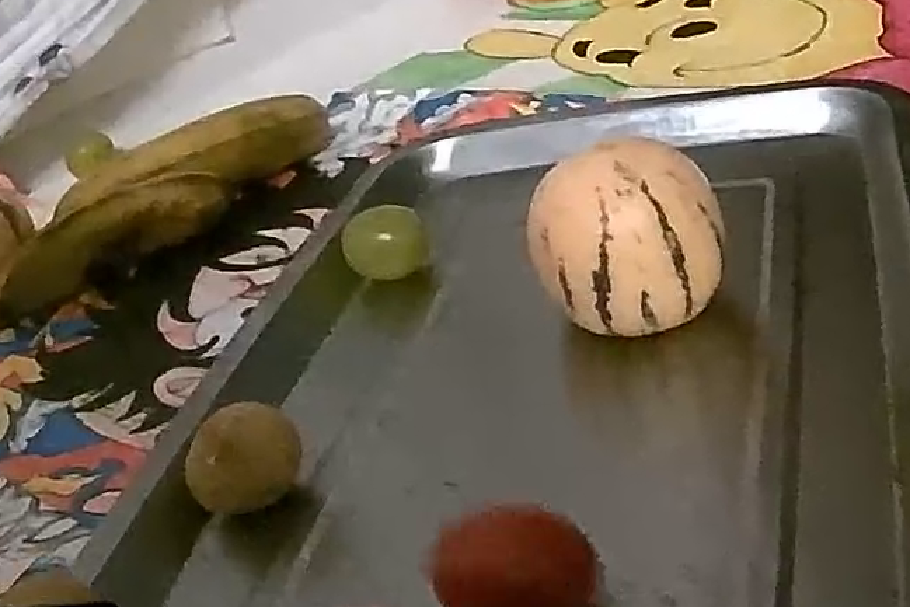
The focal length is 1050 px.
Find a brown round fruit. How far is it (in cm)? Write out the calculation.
Position in the image: (244, 460)
Endpoints: (230, 403), (254, 514)
Size in the image = √((254 − 230)² + (514 − 403)²) = 114 px
Real size ≈ 2.8 cm
Distance from the camera = focal length × real size / size in the image = 1050 × 2.8 / 114 = 25.8 cm
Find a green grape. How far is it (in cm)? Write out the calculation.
Position in the image: (384, 243)
Endpoints: (340, 242), (431, 242)
Size in the image = 431 − 340 = 91 px
Real size ≈ 3.0 cm
Distance from the camera = focal length × real size / size in the image = 1050 × 3.0 / 91 = 34.6 cm
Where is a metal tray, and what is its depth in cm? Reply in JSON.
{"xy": [847, 446], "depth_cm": 23.1}
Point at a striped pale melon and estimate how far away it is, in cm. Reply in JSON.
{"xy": [626, 236], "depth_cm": 26.1}
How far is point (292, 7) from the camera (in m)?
0.59
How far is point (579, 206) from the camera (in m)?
0.27
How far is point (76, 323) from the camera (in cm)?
36.3
